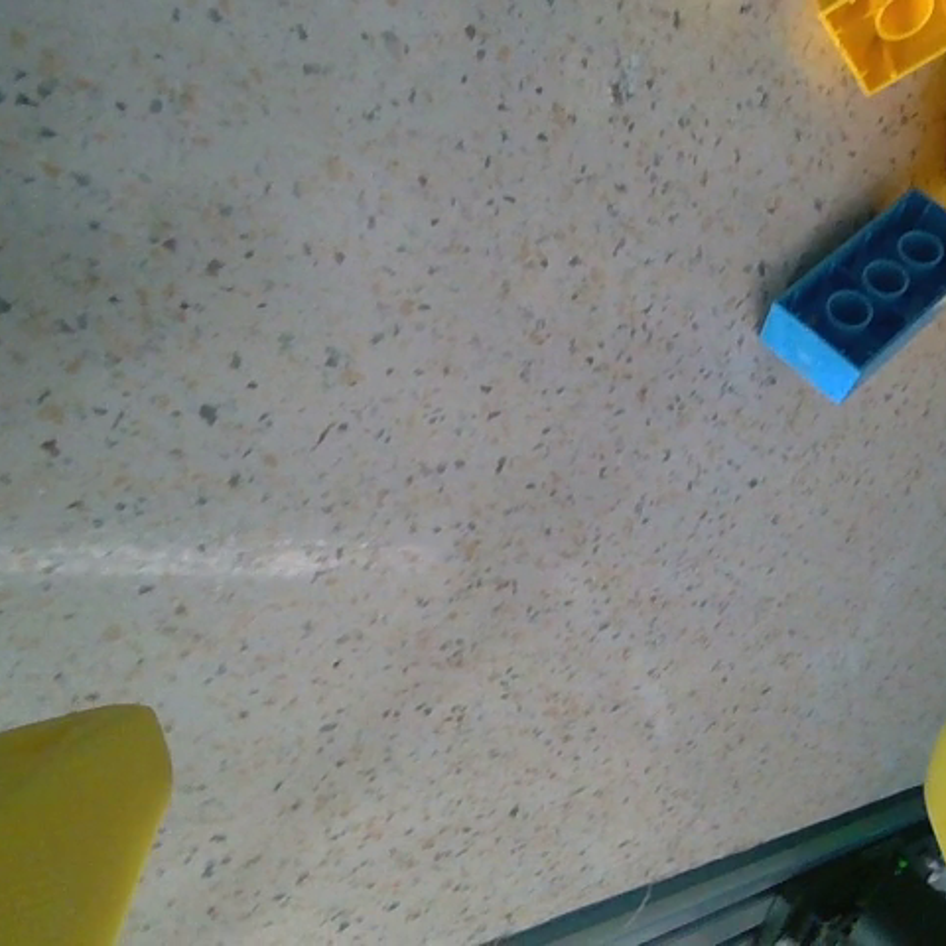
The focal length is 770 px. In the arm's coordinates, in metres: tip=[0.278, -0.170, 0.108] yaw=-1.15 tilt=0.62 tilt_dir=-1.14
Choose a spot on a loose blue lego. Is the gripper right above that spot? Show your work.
Loose blue lego: pixel (876, 292)
Spot straight below the gripper: (284, 465)
Gap right in the image ≈ 0.163 m
Gap up in the image ≈ 0.020 m
Image right, in the arm's axes = (cos(yaw), sin(yaw)) = (cos(-1.15), sin(-1.15)) = (0.408, -0.913)
Image up, in the arm's axes = (-sin(yaw), cos(yaw)) = (0.913, 0.408)
Move = gap right * image right + gap up * image up = 0.163 * (0.408, -0.913) + 0.020 * (0.913, 0.408) = (0.085, -0.141) m
Target = tip + move = (0.278, -0.170) + (0.085, -0.141) = (0.363, -0.311) m
Distance to move = sqrt(0.085^2 + (-0.141)^2) = 0.165 m
Lined up (within 0.02 m)? 0.165 >= 0.02, so no
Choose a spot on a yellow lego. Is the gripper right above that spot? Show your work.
Yellow lego: pixel (899, 30)
Spot straight below the gripper: (284, 465)
Gap right in the image ≈ 0.162 m
Gap up in the image ≈ 0.085 m
Image right, in the arm's axes = (cos(yaw), sin(yaw)) = (cos(-1.15), sin(-1.15)) = (0.408, -0.913)
Image up, in the arm's axes = (-sin(yaw), cos(yaw)) = (0.913, 0.408)
Move = gap right * image right + gap up * image up = 0.162 * (0.408, -0.913) + 0.085 * (0.913, 0.408) = (0.144, -0.113) m
Target = tip + move = (0.278, -0.170) + (0.144, -0.113) = (0.422, -0.283) m
Distance to move = sqrt(0.144^2 + (-0.113)^2) = 0.183 m
Lined up (within 0.02 m)? 0.183 >= 0.02, so no
